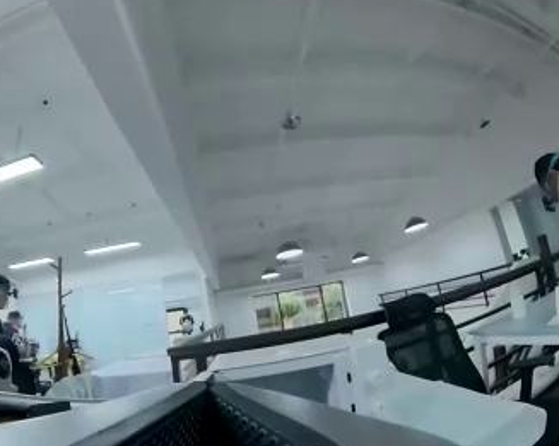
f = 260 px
### How far off is pixel (89, 202) from pixel (67, 139)?
Options: 2.2 metres | 1.5 metres
1.5 metres

### Estimate the true distance between pixel (229, 311) and pixel (212, 130).
Options: 11.9 metres | 8.3 metres | 5.8 metres | 4.0 metres
4.0 metres

### How far is pixel (67, 139) from where the picture was taken?
Options: 5.0 metres | 2.5 metres | 1.2 metres
2.5 metres

### Can you tell how far pixel (12, 175) is from the camera?
Options: 2.5 metres | 1.7 metres
1.7 metres

### Of pixel (89, 202) and pixel (185, 255), which has the smaller depth?
Options: pixel (89, 202) | pixel (185, 255)
pixel (89, 202)

